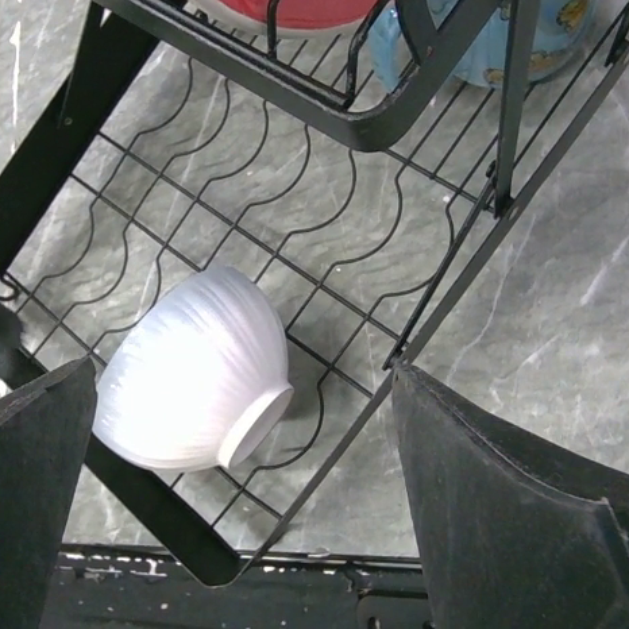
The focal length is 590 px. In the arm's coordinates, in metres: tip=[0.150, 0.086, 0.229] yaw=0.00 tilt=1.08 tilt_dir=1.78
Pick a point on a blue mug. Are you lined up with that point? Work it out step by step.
Blue mug: pixel (481, 62)
Going straight down, the gripper lands at: (390, 392)
Offset right in the picture ≈ 0.064 m
Offset up in the picture ≈ 0.177 m
Picture right, in the arm's axes = (cos(yaw), sin(yaw)) = (cos(0.00), sin(0.00)) = (1.000, 0.000)
Picture up, in the arm's axes = (-sin(yaw), cos(yaw)) = (0.000, 1.000)
Move = offset right · picture right + offset up · picture up = 0.064 · (1.000, 0.000) + 0.177 · (0.000, 1.000) = (0.064, 0.177) m
Target = tip + move = (0.150, 0.086) + (0.064, 0.177) = (0.214, 0.263) m
Distance to move = √(0.064² + 0.177²) = 0.188 m
Lined up (within 0.02 m)? 0.188 ≥ 0.02, so no
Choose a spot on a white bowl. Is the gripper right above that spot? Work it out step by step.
White bowl: pixel (195, 392)
Going straight down, the gripper lands at: (390, 392)
Offset right in the picture ≈ -0.074 m
Offset up in the picture ≈ -0.002 m
Picture right, in the arm's axes = (cos(yaw), sin(yaw)) = (cos(0.00), sin(0.00)) = (1.000, 0.000)
Picture up, in the arm's axes = (-sin(yaw), cos(yaw)) = (0.000, 1.000)
Move = offset right · picture right + offset up · picture up = -0.074 · (1.000, 0.000) + (-0.002) · (0.000, 1.000) = (-0.074, -0.002) m
Target = tip + move = (0.150, 0.086) + (-0.074, -0.002) = (0.076, 0.084) m
Distance to move = √((-0.074)² + (-0.002)²) = 0.074 m
Lined up (within 0.02 m)? 0.074 ≥ 0.02, so no
